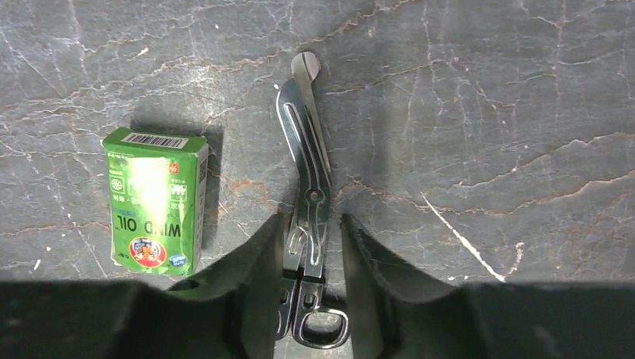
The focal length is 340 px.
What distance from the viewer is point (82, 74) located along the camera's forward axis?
128 millimetres

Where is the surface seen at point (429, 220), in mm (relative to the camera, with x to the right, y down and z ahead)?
(50, 18, 152)

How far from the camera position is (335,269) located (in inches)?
6.45

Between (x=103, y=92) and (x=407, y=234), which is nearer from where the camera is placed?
(x=103, y=92)

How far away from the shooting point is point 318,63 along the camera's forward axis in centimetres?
12.4

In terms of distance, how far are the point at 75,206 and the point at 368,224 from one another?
134mm

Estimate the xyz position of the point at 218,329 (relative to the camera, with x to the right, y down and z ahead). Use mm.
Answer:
(-15, 23, 51)

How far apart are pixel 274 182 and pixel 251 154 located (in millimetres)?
15

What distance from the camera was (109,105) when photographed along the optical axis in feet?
0.44

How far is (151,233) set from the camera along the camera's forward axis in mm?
133

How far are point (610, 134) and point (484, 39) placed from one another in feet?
0.22

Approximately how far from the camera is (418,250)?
0.16 metres

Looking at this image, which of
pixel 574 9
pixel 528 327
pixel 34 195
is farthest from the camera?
pixel 34 195

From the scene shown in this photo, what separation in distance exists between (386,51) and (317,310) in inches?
4.93

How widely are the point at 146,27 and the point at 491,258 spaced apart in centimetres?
17.5

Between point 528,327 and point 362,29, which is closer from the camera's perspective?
point 528,327

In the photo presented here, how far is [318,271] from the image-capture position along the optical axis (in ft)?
0.53

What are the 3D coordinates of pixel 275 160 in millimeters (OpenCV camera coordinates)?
(-17, -8, 141)

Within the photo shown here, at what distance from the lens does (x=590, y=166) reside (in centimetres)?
14.0

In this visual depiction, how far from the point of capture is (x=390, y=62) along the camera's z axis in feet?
0.41

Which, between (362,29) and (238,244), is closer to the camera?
(362,29)

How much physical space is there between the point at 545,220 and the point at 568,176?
0.073 ft

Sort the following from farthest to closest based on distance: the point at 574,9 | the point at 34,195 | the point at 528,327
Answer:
the point at 34,195
the point at 574,9
the point at 528,327
